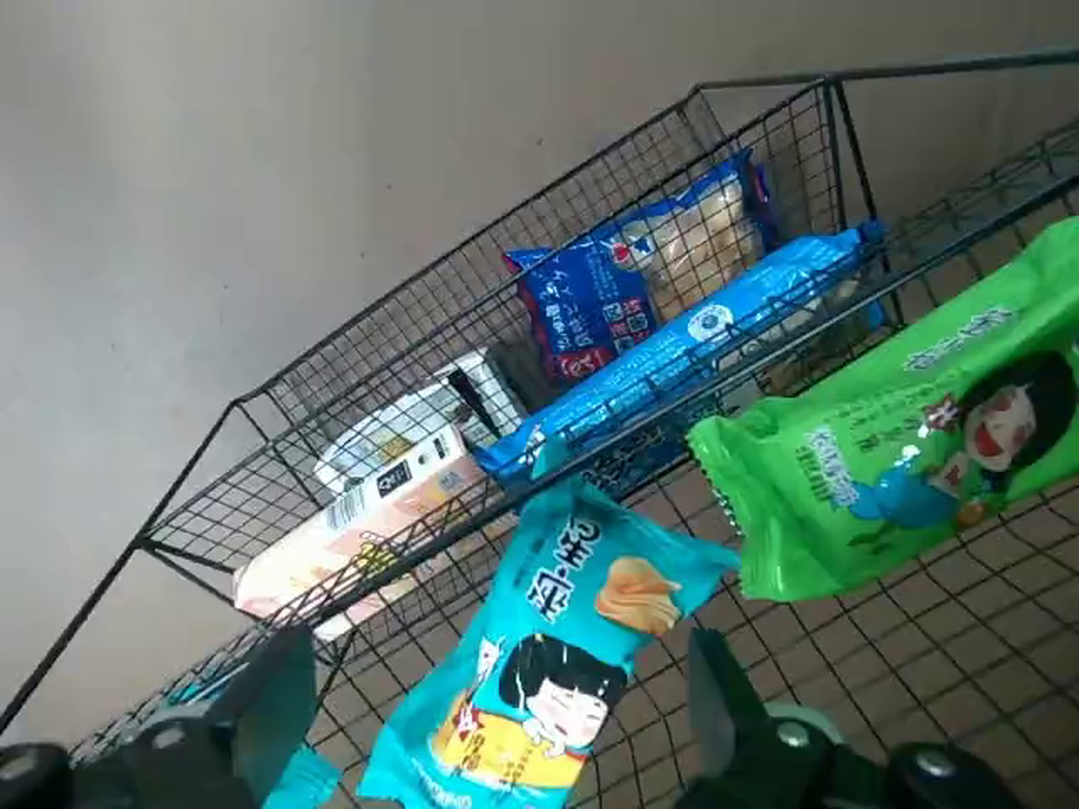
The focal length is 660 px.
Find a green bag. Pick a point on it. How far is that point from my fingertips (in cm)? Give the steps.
Where the fingertips would meet: pixel (505, 636), depth ≈ 15.6 cm
Green bag: pixel (909, 440), depth ≈ 14.0 cm
Forward = object depth - fingertip depth = 14.0 - 15.6 = -1.6 cm
Right of the fingertips ≈ 8.8 cm
Down from the fingertips ≈ -4.7 cm
Straight-line distance = √(forward² + right² + down²) = √((-1.6)² + 8.8² + (-4.7)²) = 10.1 cm
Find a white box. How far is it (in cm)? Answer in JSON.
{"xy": [395, 466], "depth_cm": 35.3}
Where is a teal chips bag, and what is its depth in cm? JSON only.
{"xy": [540, 649], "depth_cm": 15.3}
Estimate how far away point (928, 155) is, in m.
0.49
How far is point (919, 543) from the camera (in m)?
0.15
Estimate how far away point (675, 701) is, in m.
0.60
